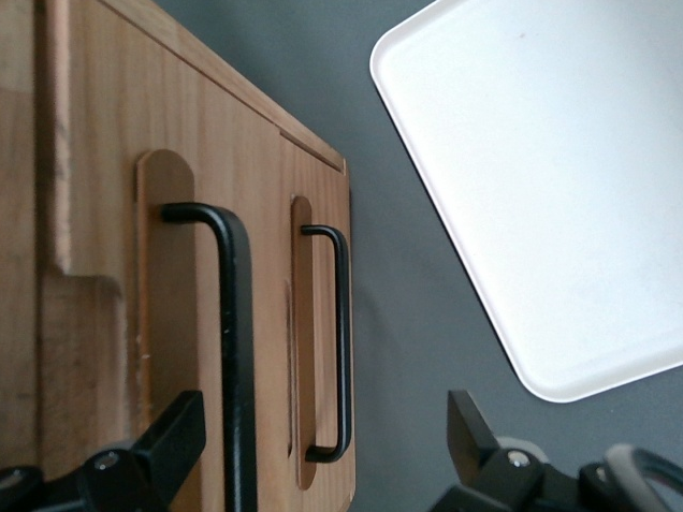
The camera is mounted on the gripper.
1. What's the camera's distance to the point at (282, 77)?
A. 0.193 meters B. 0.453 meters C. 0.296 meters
B
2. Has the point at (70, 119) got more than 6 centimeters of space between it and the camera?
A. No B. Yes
B
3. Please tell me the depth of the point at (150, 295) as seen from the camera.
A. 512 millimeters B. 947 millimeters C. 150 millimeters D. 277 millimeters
C
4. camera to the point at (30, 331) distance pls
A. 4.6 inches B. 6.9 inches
A
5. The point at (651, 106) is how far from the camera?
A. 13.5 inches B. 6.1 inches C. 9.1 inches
A
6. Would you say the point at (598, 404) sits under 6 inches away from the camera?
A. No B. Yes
A
